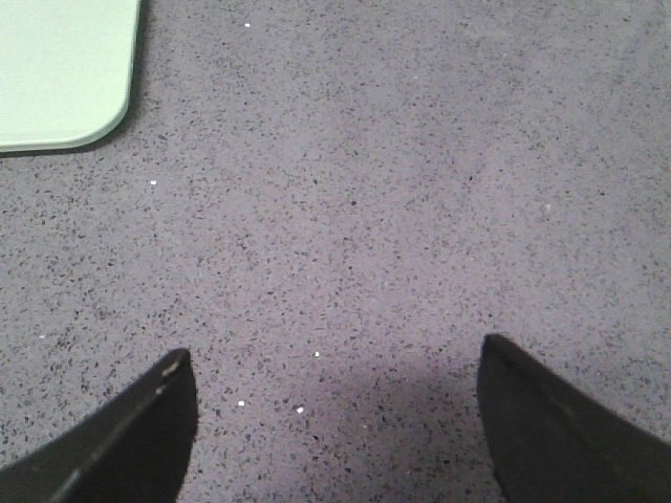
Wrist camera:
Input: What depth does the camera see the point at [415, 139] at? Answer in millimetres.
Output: 324 millimetres
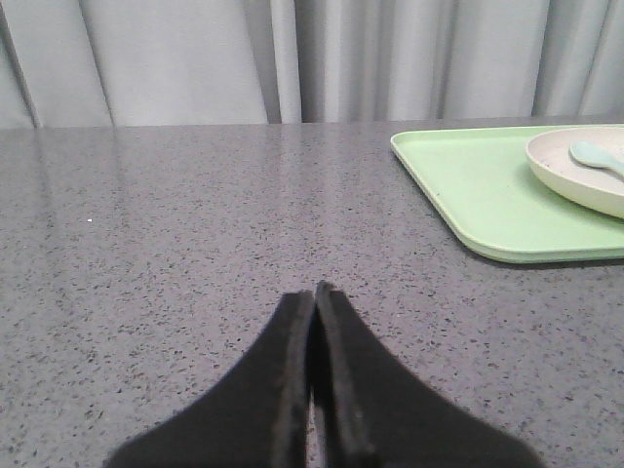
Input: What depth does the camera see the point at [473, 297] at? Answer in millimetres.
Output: 268 millimetres
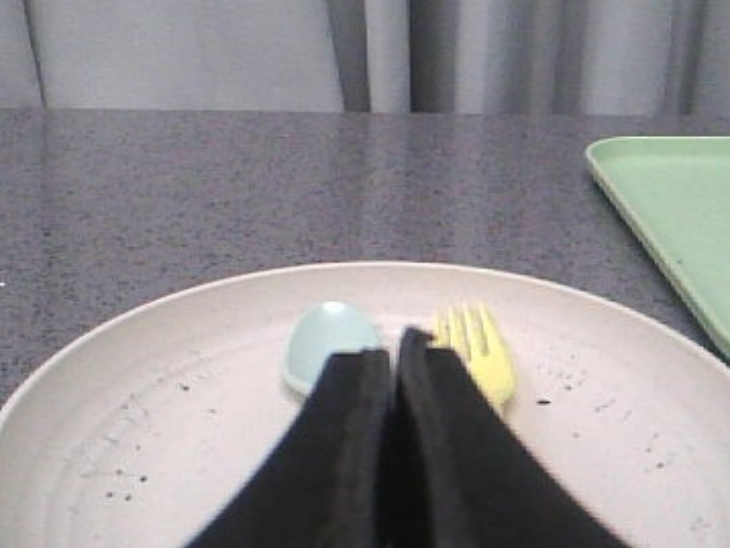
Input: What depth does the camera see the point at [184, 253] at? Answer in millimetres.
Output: 434 millimetres
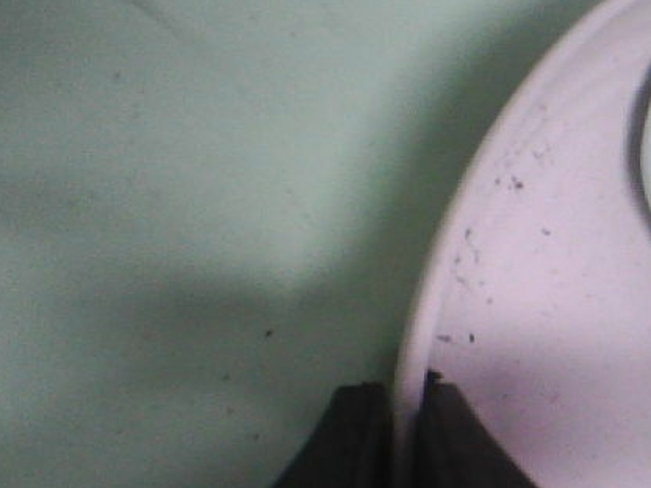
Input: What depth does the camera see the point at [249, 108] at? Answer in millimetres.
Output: 124 millimetres
